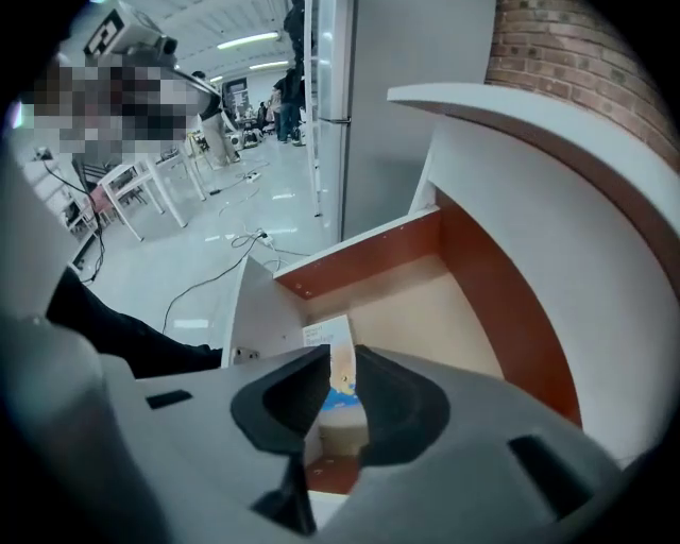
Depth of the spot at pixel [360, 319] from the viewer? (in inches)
Roughly 11 inches from the viewpoint.
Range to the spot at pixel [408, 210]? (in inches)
Roughly 27 inches.
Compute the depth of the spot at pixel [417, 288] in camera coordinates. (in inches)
Roughly 10 inches.
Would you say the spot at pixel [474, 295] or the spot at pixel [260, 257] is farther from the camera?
The spot at pixel [260, 257] is more distant.
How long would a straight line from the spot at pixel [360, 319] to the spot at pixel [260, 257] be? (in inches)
Roughly 35 inches in a straight line.
